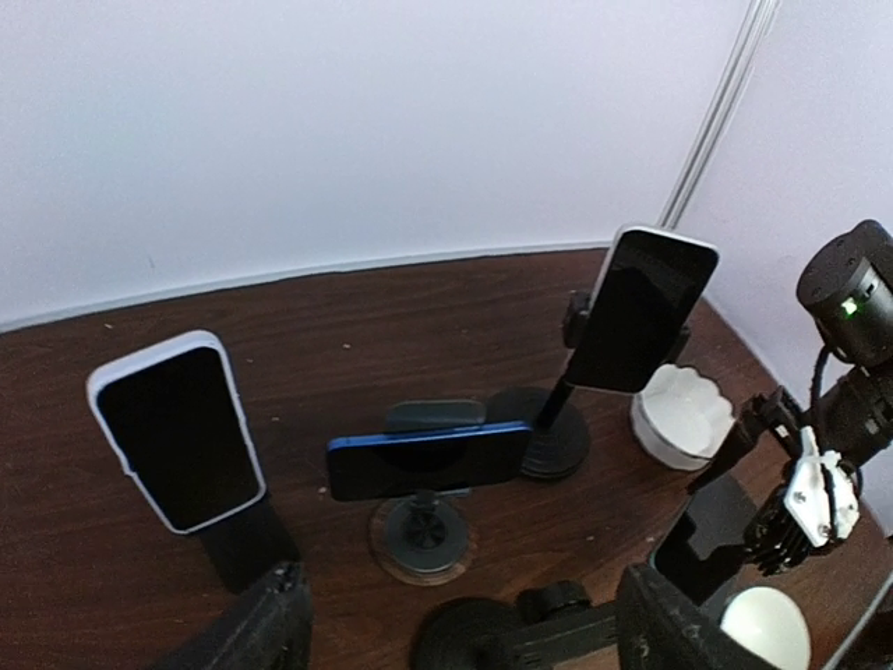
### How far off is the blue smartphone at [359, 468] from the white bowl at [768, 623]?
Close to 40.3 cm.

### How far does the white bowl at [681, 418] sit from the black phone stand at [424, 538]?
Just about 34.5 cm.

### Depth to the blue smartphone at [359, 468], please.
Approximately 30.9 cm.

